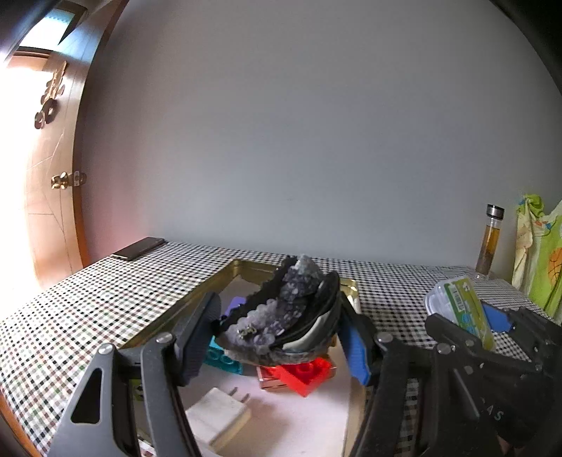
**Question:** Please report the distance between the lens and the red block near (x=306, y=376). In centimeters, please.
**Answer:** 13.7 cm

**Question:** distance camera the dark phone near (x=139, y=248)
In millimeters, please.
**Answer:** 473 mm

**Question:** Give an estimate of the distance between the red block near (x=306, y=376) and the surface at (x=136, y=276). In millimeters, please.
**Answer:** 365 mm

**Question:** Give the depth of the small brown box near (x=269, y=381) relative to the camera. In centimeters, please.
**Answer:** 15.7 cm

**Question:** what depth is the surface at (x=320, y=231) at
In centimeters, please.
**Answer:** 52.7 cm

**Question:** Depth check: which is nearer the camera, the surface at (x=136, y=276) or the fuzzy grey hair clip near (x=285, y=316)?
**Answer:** the fuzzy grey hair clip near (x=285, y=316)

